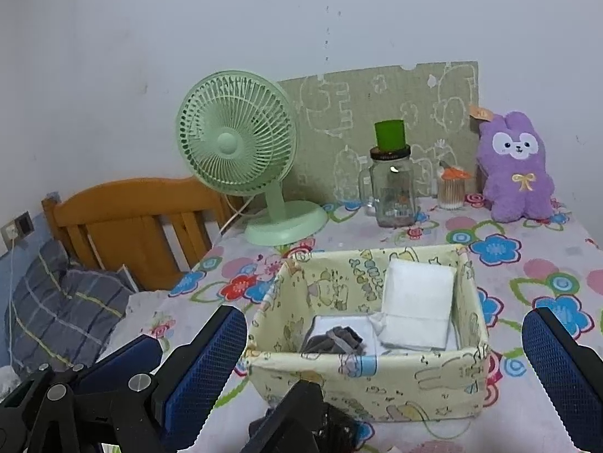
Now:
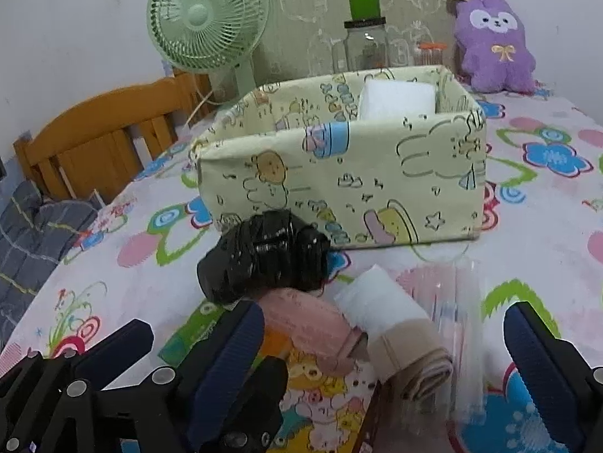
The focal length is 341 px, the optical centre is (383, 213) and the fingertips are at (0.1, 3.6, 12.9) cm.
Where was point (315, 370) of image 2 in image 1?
out of view
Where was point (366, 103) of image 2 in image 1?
[391, 283]
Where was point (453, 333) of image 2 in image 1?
out of view
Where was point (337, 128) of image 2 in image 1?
[367, 361]
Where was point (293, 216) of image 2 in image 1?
[330, 406]
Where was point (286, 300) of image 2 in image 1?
out of view
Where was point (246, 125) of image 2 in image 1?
[283, 303]
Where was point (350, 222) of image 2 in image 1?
[375, 410]
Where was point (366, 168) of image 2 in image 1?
[390, 384]
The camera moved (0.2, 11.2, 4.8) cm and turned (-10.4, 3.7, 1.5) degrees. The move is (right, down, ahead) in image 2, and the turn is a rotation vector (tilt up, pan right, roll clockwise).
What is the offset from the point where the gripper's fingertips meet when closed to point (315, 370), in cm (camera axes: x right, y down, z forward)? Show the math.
Match in image 1: out of view, so can't triangulate
Depth by eye ≈ 14.4 cm
Right of the camera ≈ -3.2 cm
Down from the camera ≈ 7.3 cm
Offset = (right, down, depth) − fingertips = (-3.2, 7.3, 14.4) − (0.1, 3.6, 12.9) = (-3.3, 3.7, 1.5) cm
Between the fingers? no
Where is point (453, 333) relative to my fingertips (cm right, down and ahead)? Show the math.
Match in image 1: out of view, so can't triangulate
Depth by eye ≈ 15.7 cm
Right of the camera ≈ 3.4 cm
Down from the camera ≈ 5.9 cm
Offset = (right, down, depth) − fingertips = (3.4, 5.9, 15.7) − (0.1, 3.6, 12.9) = (3.3, 2.3, 2.8) cm
Between the fingers? no
